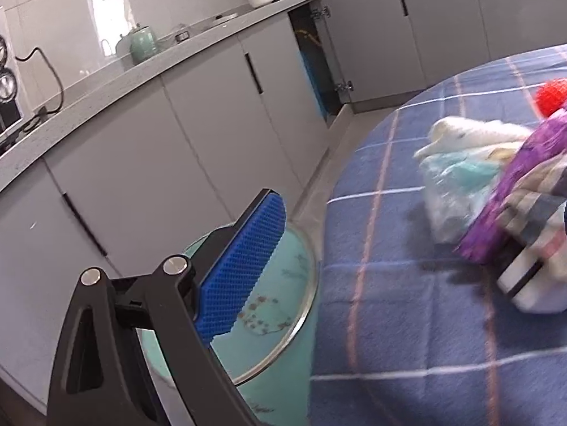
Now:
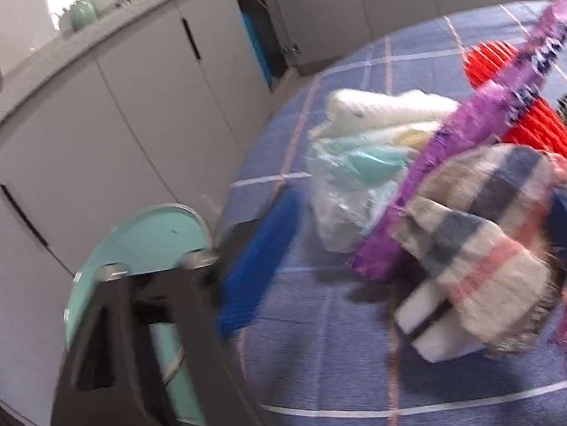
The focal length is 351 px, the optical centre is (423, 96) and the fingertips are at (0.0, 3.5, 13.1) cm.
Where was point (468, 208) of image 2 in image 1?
[552, 192]
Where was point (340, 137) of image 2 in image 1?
[446, 154]
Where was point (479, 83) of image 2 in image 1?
[549, 111]
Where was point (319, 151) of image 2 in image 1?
[430, 164]
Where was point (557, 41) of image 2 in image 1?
out of view
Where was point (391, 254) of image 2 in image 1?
[490, 239]
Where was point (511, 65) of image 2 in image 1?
out of view
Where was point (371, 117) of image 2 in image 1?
[470, 138]
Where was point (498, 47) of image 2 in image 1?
[562, 83]
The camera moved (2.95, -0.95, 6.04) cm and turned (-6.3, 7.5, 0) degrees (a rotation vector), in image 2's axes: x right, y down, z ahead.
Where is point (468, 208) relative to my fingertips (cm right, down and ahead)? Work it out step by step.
In image 1: (552, 192)
Lens distortion: large, but it mostly cancels out here
Without the rotation = (552, 192) rotated by (6.3, -7.5, 0) degrees = (500, 149)
Parallax in y = 149 − 208 = -59 px
Pixels from centre = 149 − 96 = 53 px
Depth = (focal length × move down − pixels from centre × move ahead) ÷ parallax = (351 × (-0.95) − 53 × 6.04) ÷ (-59) = (-333.45 − 320.12) ÷ (-59) = -653.57 ÷ (-59) = 11.1 cm
Right of the camera ≈ 1.5 cm
Down from the camera ≈ 3.7 cm
Offset = (right, down, depth) − fingertips = (1.5, 3.7, 11.1) − (0.0, 3.5, 13.1) = (1.5, 0.2, -2.0) cm
Between the fingers? yes
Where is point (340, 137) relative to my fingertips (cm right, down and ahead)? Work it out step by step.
In image 1: (446, 154)
Lens distortion: small
Without the rotation = (446, 154) rotated by (6.3, -7.5, 0) degrees = (400, 115)
Parallax in x = 400 − 340 = 60 px
Pixels from centre = 400 − 423 = -23 px
Depth = (focal length × move right − pixels from centre × move ahead) ÷ parallax = (351 × 2.95 − (-23) × 6.04) ÷ 60 = (1035.45 − (-138.92)) ÷ 60 = 1174.37 ÷ 60 = 19.6 cm
Right of the camera ≈ -4.8 cm
Down from the camera ≈ 2.4 cm
Offset = (right, down, depth) − fingertips = (-4.8, 2.4, 19.6) − (0.0, 3.5, 13.1) = (-4.8, -1.1, 6.5) cm
Between the fingers? no
